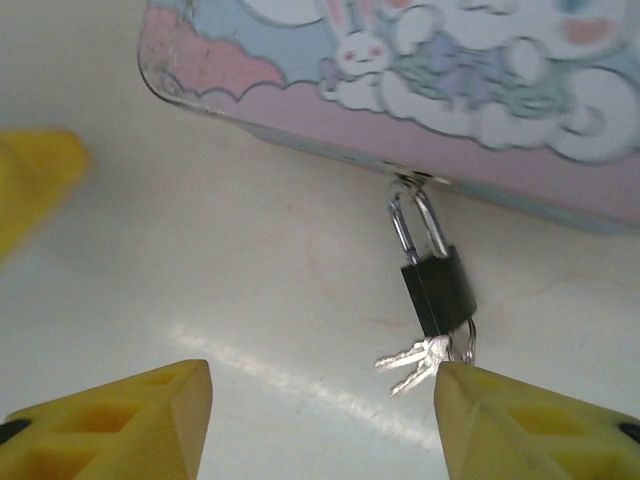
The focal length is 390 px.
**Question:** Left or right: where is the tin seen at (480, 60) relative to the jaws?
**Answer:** right

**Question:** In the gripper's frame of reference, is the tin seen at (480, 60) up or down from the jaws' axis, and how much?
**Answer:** up: 6.9cm

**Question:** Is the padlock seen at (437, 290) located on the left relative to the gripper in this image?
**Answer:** no

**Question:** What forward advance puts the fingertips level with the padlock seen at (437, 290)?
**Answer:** 5.2cm

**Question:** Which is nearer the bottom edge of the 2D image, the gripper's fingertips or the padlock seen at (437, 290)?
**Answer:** the gripper's fingertips

